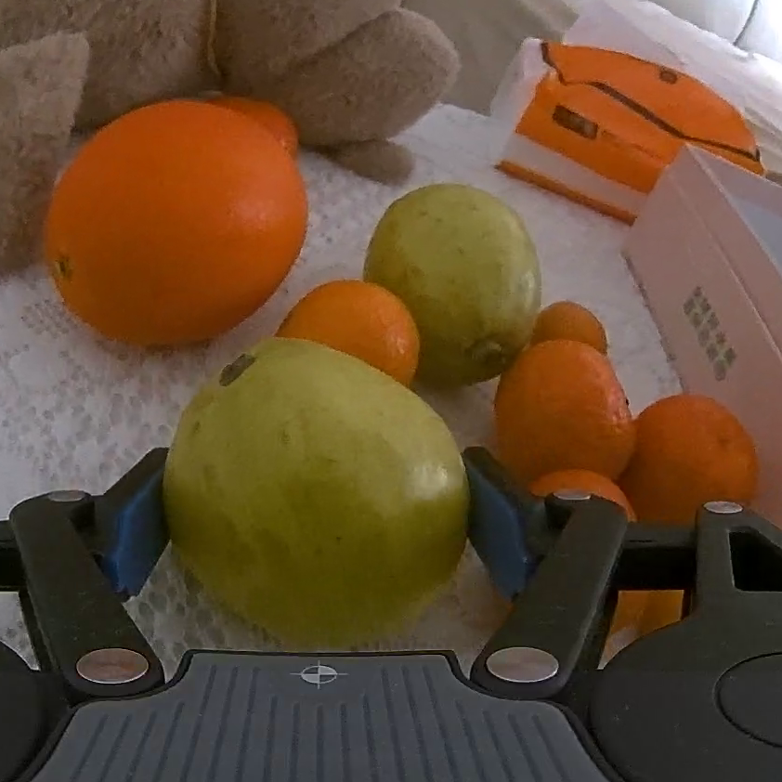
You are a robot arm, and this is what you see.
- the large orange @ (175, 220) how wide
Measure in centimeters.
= 7.8
